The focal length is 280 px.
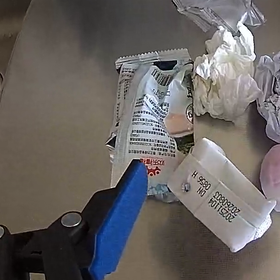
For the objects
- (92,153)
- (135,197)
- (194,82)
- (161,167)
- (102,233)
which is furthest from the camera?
(92,153)

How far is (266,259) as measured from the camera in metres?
0.176

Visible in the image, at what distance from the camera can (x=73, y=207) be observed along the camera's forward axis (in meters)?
0.220

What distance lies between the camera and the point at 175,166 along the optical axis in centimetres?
17.9

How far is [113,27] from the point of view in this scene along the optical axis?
0.258m

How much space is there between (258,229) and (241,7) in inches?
6.79

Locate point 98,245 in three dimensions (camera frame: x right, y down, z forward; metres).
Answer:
(-0.013, 0.030, 0.076)

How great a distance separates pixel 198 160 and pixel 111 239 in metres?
0.060

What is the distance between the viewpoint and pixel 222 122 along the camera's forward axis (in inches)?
8.30

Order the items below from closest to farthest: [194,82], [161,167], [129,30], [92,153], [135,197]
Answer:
[135,197] → [161,167] → [194,82] → [92,153] → [129,30]

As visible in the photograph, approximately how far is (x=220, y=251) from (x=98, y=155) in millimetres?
117

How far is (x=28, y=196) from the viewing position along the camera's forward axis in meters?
0.232

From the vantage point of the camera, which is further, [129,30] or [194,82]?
[129,30]

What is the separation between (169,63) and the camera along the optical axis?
22.5cm

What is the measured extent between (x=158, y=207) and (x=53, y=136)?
0.107 m

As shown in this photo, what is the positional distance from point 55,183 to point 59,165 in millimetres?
15

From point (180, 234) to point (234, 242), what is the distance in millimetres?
86

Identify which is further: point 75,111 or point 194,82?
point 75,111

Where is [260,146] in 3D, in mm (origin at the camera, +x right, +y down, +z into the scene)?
(89, 7, 198)

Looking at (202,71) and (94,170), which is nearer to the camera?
(202,71)

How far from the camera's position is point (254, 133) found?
0.661 feet

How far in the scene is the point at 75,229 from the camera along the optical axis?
81mm

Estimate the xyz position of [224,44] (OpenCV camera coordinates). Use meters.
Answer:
(0.060, -0.069, 0.190)
